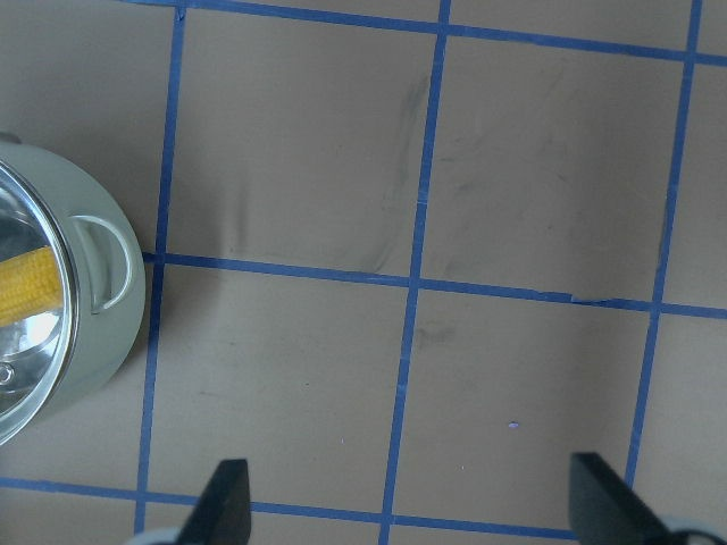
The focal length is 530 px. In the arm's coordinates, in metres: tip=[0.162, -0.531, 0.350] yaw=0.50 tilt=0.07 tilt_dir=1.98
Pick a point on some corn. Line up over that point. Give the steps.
Corn: at (31, 290)
Spot straight below the gripper: (378, 323)
Offset right in the image ~ -0.269 m
Offset up in the image ~ 0.042 m
Image right, in the arm's axes = (cos(yaw), sin(yaw)) = (cos(0.50), sin(0.50)) = (0.878, 0.479)
Image up, in the arm's axes = (-sin(yaw), cos(yaw)) = (-0.479, 0.878)
Move = offset right * image right + offset up * image up = -0.269 * (0.878, 0.479) + 0.042 * (-0.479, 0.878) = (-0.256, -0.092) m
Goal = tip + move = (0.162, -0.531) + (-0.256, -0.092) = (-0.094, -0.623) m
Length of the move = sqrt((-0.256)**2 + (-0.092)**2) = 0.272 m
Lined up to begin with (within 0.02 m)? 0.272 >= 0.02, so no
